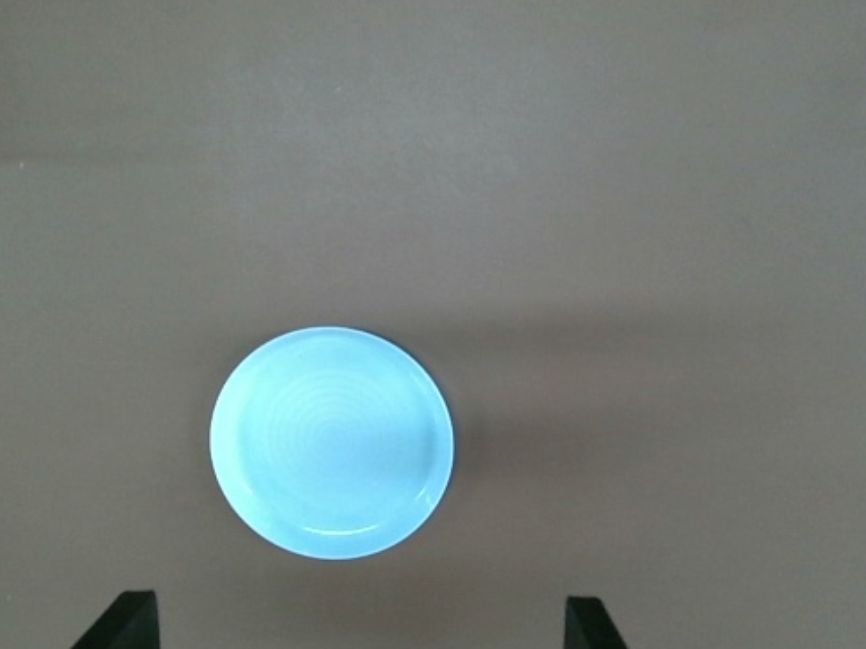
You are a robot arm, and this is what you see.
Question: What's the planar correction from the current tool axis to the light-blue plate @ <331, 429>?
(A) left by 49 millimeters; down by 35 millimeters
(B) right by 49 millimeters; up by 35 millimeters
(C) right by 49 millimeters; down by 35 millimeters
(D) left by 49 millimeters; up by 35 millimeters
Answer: A

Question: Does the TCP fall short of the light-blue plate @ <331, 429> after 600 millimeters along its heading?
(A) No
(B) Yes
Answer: A

